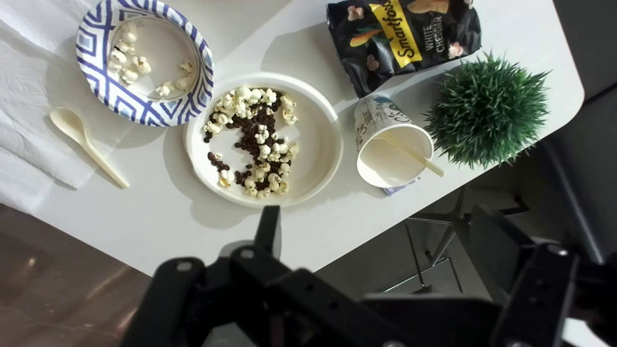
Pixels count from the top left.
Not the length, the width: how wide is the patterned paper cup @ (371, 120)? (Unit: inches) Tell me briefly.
3.3 inches wide.
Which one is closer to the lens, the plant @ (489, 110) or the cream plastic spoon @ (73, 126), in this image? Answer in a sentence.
The plant is the nearer one.
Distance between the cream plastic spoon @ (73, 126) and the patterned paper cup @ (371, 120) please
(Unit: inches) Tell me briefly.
Straight line: 15.6 inches.
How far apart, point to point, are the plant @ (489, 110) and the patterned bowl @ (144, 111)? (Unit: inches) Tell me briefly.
~16.1 inches
